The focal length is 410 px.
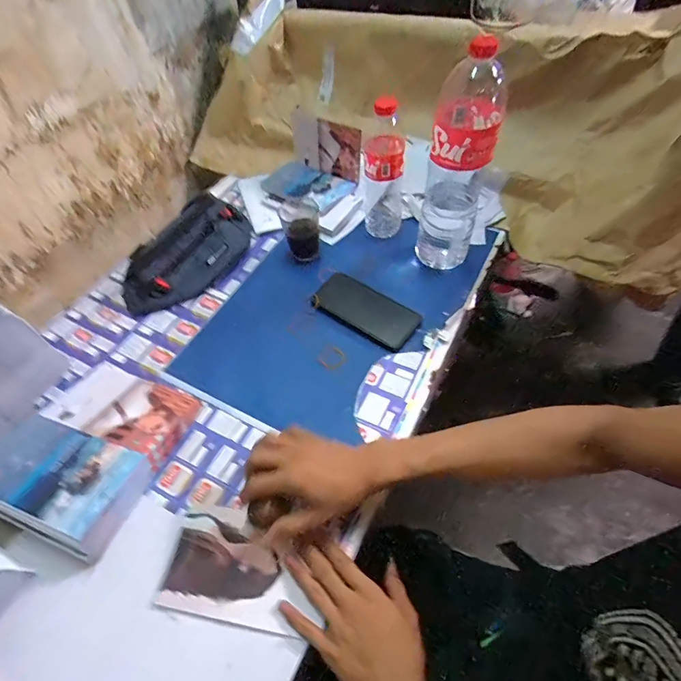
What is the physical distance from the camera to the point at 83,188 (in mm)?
731

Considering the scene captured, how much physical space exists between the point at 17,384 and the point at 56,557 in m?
0.244

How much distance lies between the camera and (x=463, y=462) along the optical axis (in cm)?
41.9

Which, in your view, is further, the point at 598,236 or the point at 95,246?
the point at 95,246

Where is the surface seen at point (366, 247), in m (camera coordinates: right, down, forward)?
(0.046, -0.166, 0.726)

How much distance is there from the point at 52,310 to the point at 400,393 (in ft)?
2.094

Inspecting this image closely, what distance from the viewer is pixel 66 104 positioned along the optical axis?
663 millimetres

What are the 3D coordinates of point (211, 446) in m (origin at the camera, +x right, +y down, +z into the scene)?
(-0.169, 0.139, 0.533)

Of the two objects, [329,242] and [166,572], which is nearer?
[166,572]

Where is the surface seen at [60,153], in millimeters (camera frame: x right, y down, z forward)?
(-464, -309, 676)

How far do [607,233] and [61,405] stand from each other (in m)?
0.852

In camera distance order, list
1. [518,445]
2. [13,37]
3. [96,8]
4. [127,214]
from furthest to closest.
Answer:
[127,214]
[96,8]
[13,37]
[518,445]

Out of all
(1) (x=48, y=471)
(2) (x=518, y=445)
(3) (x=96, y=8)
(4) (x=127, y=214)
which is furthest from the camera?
(4) (x=127, y=214)

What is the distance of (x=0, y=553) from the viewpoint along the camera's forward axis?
448mm

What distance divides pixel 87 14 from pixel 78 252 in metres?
0.377

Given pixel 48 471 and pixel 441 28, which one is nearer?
pixel 48 471

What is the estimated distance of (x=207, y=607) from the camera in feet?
1.388

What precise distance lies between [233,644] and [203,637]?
3.2 cm

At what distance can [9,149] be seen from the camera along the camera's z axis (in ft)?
2.008

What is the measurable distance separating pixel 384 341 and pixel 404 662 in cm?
37.7

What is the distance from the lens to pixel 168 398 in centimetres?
56.9

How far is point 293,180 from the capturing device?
0.828 meters

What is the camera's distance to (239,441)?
0.534m
